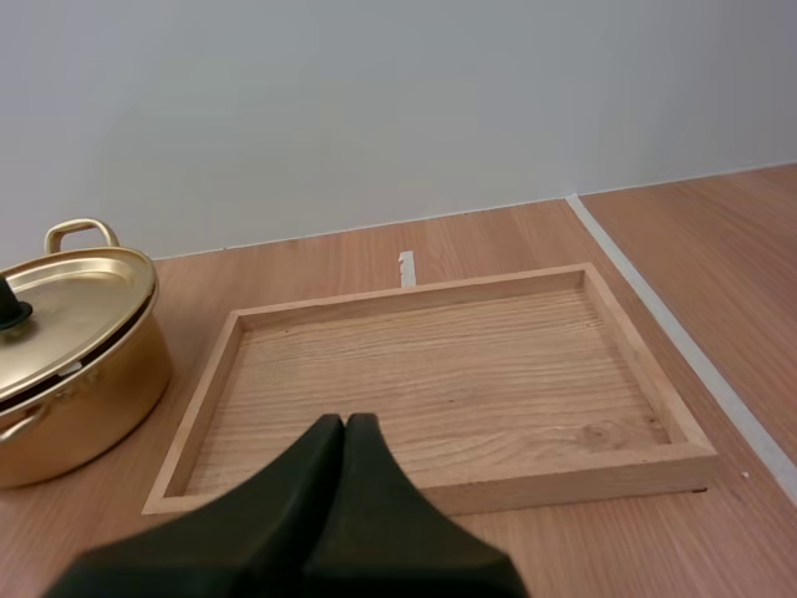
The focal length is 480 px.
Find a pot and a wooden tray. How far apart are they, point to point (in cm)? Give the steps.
Pot: at (69, 361), depth ≈ 24.6 cm
Wooden tray: at (436, 487), depth ≈ 21.5 cm
Offset across the image ≈ 19.4 cm
Depth offset = 24.6 − 21.5 = 3.1 cm
Distance = √(offset across the image² + depth offset²) = √(19.4² + 3.1²) = 19.6 cm
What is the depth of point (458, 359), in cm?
29.8
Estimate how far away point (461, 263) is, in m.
0.40
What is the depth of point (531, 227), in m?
0.43
